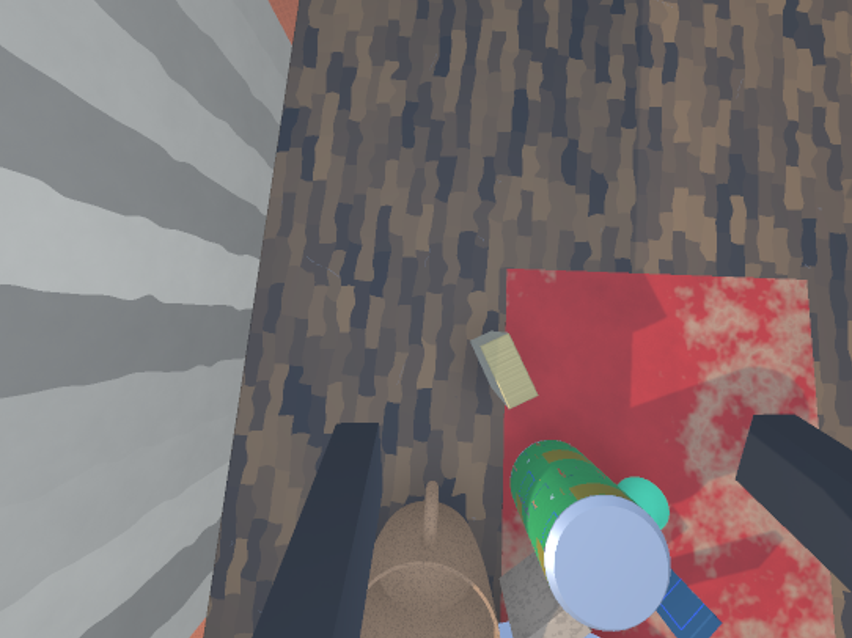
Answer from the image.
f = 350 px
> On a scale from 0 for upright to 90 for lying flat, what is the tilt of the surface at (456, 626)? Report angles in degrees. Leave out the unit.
6
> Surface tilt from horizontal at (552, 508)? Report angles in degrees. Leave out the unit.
90
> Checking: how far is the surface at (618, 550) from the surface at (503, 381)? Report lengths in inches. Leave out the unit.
4.4
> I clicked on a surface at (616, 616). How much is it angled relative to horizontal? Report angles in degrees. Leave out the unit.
0
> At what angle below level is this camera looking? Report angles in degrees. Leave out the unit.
88
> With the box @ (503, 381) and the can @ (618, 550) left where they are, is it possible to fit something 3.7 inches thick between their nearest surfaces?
no
